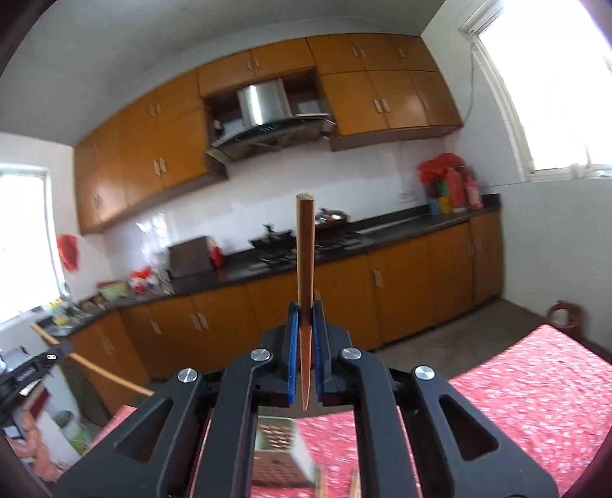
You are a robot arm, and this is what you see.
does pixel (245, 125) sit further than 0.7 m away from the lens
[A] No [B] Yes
B
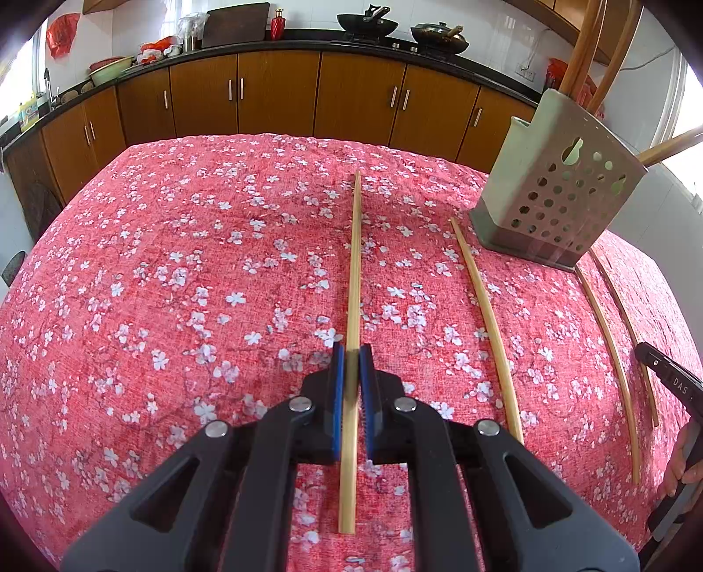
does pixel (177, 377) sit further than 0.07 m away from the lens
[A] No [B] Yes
B
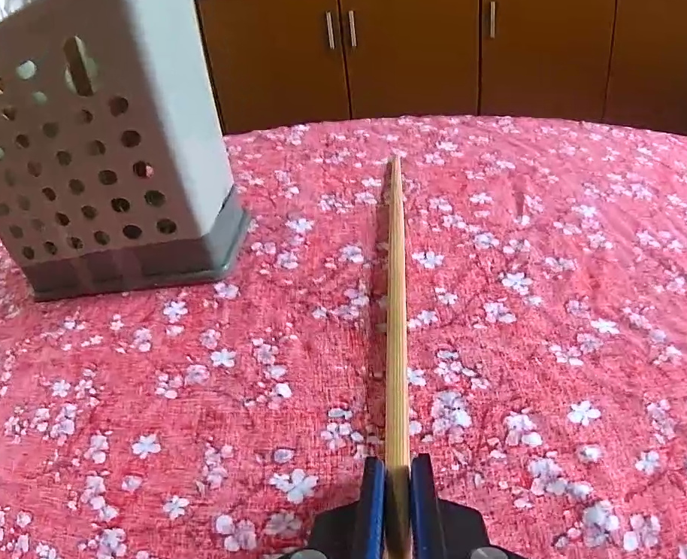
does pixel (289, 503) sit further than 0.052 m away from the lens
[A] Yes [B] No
A
